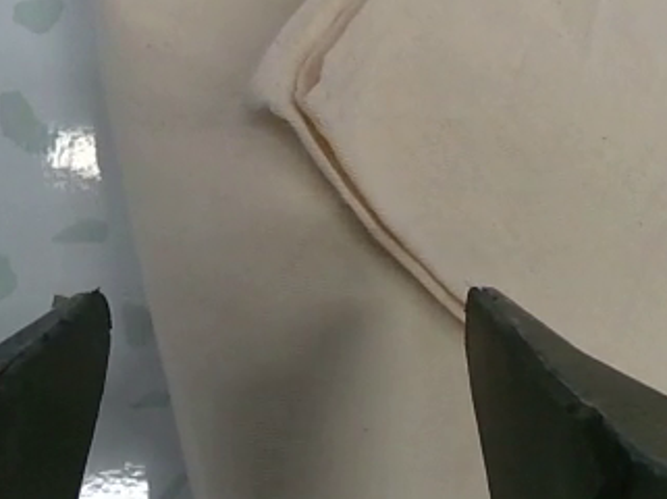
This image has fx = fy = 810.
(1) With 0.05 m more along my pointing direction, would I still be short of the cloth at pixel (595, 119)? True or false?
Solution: true
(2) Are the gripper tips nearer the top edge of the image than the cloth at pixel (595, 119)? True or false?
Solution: false
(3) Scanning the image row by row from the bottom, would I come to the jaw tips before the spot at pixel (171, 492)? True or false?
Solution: false
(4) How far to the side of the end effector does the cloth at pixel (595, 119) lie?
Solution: right by 0.080 m
